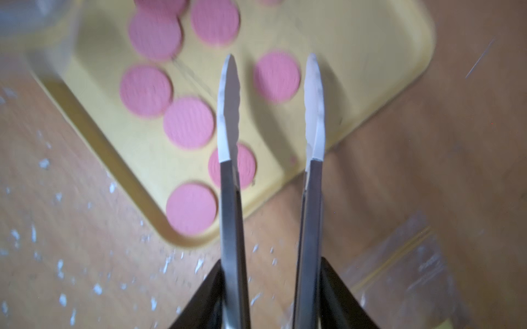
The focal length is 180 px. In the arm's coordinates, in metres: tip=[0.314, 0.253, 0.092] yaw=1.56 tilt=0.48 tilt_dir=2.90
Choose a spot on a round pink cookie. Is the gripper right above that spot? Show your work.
Round pink cookie: at (191, 203)
Spot straight below the gripper: (257, 220)
Gap right in the picture: about -0.059 m
Gap up in the picture: about 0.016 m
Picture right, in the arm's axes = (cos(yaw), sin(yaw)) = (cos(1.56), sin(1.56)) = (0.011, 1.000)
Picture up, in the arm's axes = (-sin(yaw), cos(yaw)) = (-1.000, 0.011)
Move = gap right * picture right + gap up * picture up = -0.059 * (0.011, 1.000) + 0.016 * (-1.000, 0.011) = (-0.017, -0.059) m
New position = tip + move = (0.314, 0.253) + (-0.017, -0.059) = (0.297, 0.194) m
Distance to move = sqrt((-0.017)^2 + (-0.059)^2) = 0.061 m
Lined up (within 0.02 m)? 0.061 >= 0.02, so no
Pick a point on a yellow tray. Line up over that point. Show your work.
Yellow tray: at (370, 40)
Spot straight below the gripper: (257, 220)
Gap right in the picture: about 0.108 m
Gap up in the picture: about 0.162 m
Picture right, in the arm's axes = (cos(yaw), sin(yaw)) = (cos(1.56), sin(1.56)) = (0.011, 1.000)
Picture up, in the arm's axes = (-sin(yaw), cos(yaw)) = (-1.000, 0.011)
Move = gap right * picture right + gap up * picture up = 0.108 * (0.011, 1.000) + 0.162 * (-1.000, 0.011) = (-0.161, 0.110) m
New position = tip + move = (0.314, 0.253) + (-0.161, 0.110) = (0.153, 0.363) m
Distance to move = sqrt((-0.161)^2 + 0.110^2) = 0.195 m
Lined up before moving (within 0.02 m)? 0.195 >= 0.02, so no
